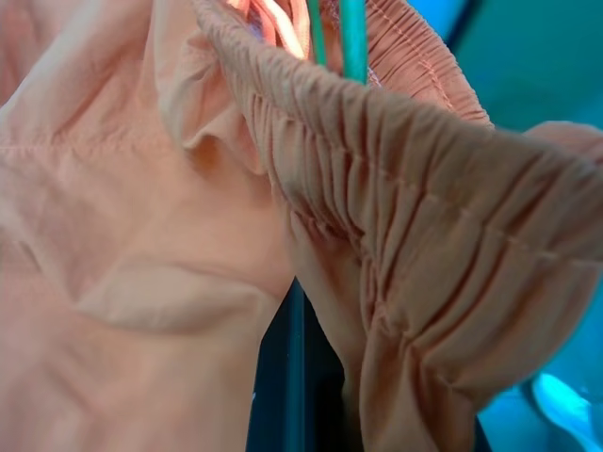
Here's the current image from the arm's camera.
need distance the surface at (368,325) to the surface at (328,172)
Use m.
0.028 m or so.
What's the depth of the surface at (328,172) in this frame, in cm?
Roughly 6.3 cm from the viewpoint.
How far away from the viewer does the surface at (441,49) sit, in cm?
It's about 14.3 cm away.
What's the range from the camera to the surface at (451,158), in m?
0.061 m or so.
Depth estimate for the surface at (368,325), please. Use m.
It's 0.066 m away.
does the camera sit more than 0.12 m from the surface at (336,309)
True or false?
false
